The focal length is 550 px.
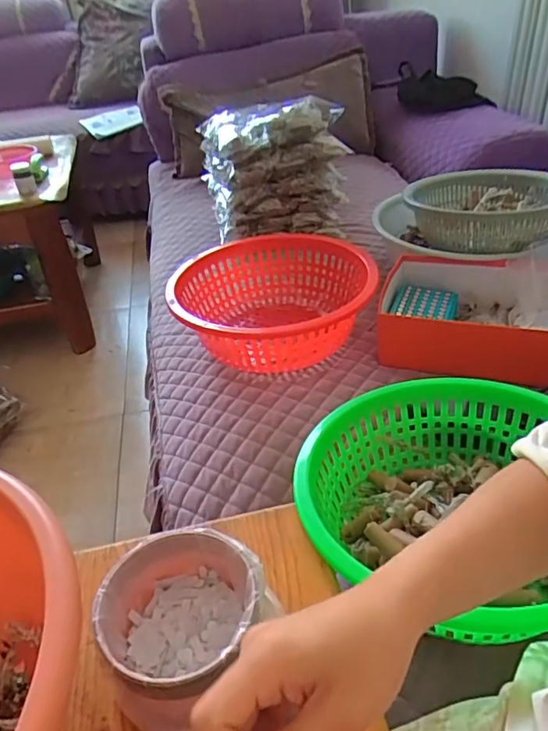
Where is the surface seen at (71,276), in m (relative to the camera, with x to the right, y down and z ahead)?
(-0.590, -0.258, 1.592)

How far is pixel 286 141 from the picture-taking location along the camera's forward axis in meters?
1.08

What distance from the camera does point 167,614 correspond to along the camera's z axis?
1.445 feet

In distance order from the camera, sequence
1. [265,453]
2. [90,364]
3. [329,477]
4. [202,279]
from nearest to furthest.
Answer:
[329,477]
[265,453]
[202,279]
[90,364]

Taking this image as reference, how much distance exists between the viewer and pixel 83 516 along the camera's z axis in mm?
1217

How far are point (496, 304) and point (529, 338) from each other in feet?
0.59

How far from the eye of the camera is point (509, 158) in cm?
132.9

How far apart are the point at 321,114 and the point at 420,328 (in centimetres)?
54.4

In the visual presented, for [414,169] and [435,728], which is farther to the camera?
[414,169]

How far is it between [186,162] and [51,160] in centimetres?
42.2

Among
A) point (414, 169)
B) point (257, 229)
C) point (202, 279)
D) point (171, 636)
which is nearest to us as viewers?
point (171, 636)

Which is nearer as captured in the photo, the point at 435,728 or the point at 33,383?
the point at 435,728

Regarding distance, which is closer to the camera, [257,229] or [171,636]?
[171,636]

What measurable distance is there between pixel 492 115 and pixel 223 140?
76.7 cm

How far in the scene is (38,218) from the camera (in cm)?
145.4

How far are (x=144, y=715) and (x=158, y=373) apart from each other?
1.984 feet

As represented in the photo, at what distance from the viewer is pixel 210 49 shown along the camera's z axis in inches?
67.48

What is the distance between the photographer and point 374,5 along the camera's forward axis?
5.327 ft

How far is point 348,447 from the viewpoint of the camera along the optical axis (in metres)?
0.66

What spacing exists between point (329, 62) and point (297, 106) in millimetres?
609

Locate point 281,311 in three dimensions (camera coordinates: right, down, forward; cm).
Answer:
(1.3, -9.8, 98.6)

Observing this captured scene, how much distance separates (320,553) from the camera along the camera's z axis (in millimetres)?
493

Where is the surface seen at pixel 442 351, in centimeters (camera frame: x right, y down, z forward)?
(24.1, -2.0, 78.4)
